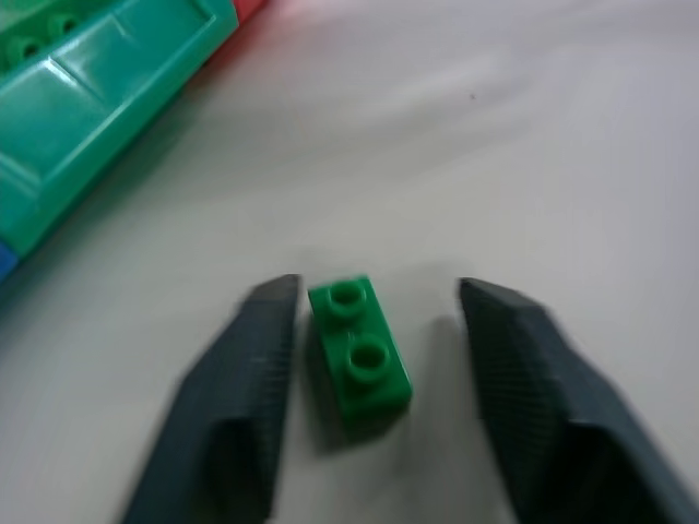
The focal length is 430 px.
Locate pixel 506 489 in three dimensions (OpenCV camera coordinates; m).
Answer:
(0.029, 0.041, 0.078)

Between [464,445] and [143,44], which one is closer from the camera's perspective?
[464,445]

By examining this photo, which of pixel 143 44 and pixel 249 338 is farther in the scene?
pixel 143 44

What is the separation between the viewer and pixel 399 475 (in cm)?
8.3

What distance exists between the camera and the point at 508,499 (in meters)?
0.072

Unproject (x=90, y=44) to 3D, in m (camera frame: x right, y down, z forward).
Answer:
(-0.068, -0.058, 0.111)

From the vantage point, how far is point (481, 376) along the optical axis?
89mm

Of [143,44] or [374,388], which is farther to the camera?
[143,44]

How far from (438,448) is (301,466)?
2.7 cm

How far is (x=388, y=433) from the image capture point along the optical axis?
3.47 inches

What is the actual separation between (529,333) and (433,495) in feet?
0.117

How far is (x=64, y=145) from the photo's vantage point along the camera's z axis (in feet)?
0.343

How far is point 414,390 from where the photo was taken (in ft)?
0.303

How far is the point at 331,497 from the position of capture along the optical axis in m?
0.082

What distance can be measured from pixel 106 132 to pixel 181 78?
0.104ft

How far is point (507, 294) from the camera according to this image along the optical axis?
0.300 ft

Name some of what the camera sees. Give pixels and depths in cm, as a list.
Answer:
- green block [359,364]: 8.9 cm

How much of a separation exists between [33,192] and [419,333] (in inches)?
3.74
